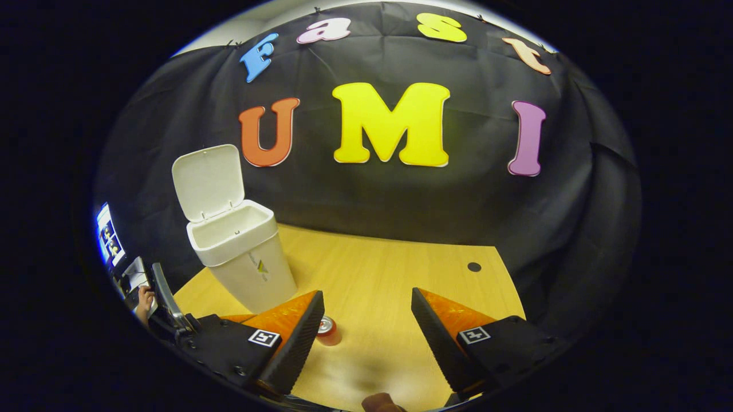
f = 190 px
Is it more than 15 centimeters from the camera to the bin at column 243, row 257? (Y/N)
Y
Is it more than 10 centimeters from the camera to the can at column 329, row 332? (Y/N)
Y
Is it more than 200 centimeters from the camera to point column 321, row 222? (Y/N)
N
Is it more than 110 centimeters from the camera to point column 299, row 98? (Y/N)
N
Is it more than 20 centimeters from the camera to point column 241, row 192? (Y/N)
Y
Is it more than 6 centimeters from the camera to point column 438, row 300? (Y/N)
Y
